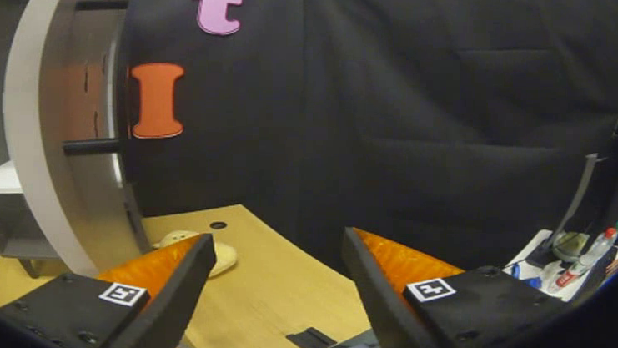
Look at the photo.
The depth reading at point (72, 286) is 0.064 metres.
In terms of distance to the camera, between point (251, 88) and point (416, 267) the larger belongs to point (251, 88).
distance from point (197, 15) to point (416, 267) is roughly 1.169 metres
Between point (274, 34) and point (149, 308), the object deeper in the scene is point (274, 34).
